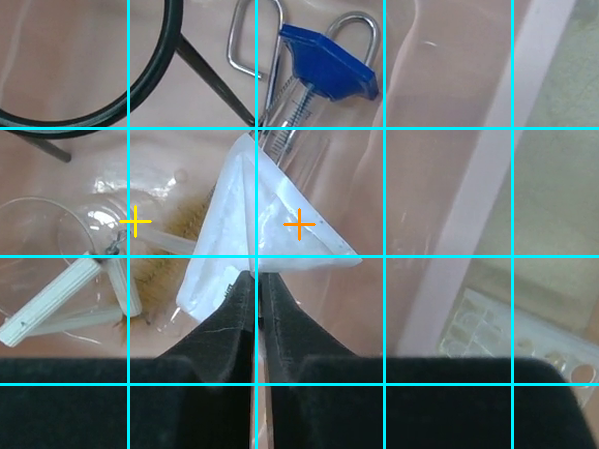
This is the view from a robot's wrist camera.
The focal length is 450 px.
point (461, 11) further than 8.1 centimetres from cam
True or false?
true
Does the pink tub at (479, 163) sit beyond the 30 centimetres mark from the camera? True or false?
false
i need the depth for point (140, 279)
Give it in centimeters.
roughly 25.6 centimetres
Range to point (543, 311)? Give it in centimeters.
roughly 28.7 centimetres
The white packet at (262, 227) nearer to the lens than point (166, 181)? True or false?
true
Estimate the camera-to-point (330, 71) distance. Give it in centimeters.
roughly 21.0 centimetres
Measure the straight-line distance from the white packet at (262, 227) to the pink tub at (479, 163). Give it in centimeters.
roughly 6.5 centimetres
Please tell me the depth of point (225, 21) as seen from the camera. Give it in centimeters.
roughly 25.0 centimetres
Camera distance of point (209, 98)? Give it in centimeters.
roughly 25.4 centimetres
